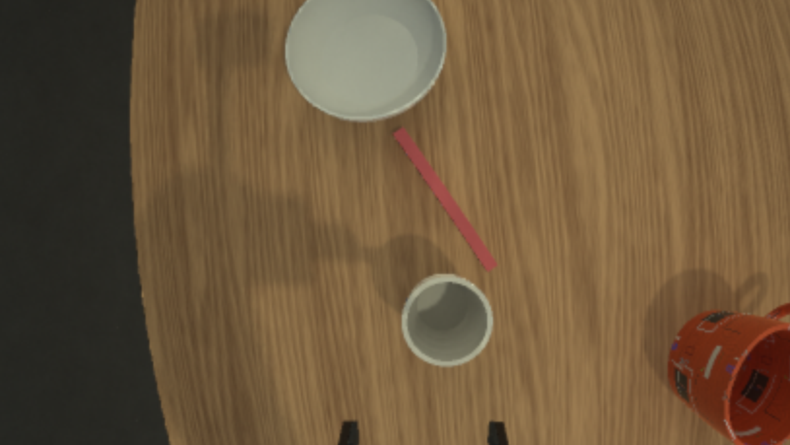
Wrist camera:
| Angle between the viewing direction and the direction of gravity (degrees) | 3 |
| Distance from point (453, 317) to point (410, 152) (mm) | 123 |
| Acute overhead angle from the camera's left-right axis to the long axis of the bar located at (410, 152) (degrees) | 55 |
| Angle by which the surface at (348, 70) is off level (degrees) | 0 |
